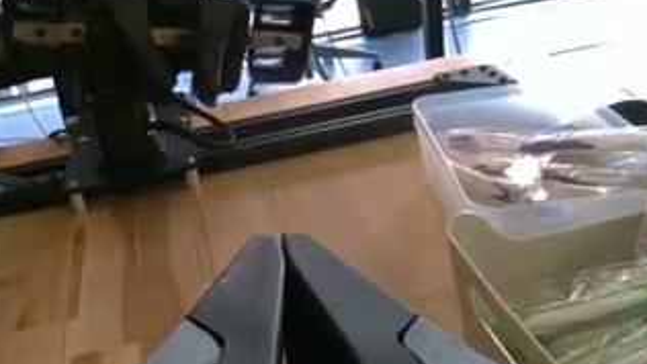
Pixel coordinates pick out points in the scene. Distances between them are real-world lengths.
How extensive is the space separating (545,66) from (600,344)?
9.525ft

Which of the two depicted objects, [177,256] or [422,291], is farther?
[177,256]

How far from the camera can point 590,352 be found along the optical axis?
0.33m

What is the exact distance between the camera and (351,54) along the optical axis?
3140 mm

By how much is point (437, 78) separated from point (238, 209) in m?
0.28

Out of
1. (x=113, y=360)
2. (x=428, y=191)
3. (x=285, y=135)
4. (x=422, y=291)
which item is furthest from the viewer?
(x=285, y=135)

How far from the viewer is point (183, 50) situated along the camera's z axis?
14.82 inches

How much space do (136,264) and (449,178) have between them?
235 millimetres

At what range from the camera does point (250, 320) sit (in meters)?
0.07

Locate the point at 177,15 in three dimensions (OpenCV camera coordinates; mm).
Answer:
(-84, -96, 370)

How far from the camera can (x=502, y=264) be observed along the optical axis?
0.37 m

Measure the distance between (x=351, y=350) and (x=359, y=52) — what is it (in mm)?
3126

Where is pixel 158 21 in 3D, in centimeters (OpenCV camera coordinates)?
(-9.5, -9.3, 37.1)

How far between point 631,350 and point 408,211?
0.23 m

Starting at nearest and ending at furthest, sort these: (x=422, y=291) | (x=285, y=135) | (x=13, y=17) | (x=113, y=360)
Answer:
(x=13, y=17), (x=113, y=360), (x=422, y=291), (x=285, y=135)

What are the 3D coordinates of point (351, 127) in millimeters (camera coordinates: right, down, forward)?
(23, -52, 640)

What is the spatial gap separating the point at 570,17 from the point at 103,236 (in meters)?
3.49

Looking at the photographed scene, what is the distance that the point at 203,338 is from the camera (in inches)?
2.73

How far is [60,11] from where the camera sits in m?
0.36

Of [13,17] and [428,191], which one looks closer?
[13,17]

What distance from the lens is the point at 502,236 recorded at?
1.221 ft

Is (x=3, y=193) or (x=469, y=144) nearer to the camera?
(x=469, y=144)

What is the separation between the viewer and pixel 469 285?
13.06 inches
